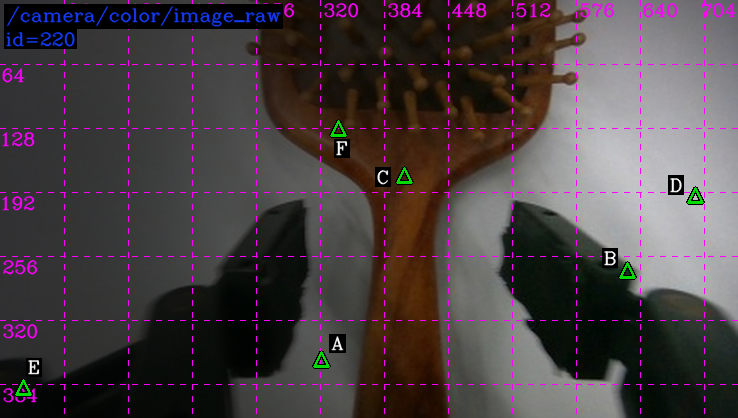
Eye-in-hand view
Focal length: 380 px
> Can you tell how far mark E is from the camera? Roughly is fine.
51 mm.
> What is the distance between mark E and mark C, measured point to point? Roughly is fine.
84 mm or so.
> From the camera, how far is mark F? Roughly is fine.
Looks like 102 mm.
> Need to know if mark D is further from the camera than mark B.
yes
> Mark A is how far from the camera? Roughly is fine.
Approximately 120 mm.
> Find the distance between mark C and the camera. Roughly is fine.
Maybe 103 mm.
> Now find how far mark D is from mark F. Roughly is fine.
About 123 mm apart.
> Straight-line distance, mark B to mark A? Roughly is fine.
About 89 mm.
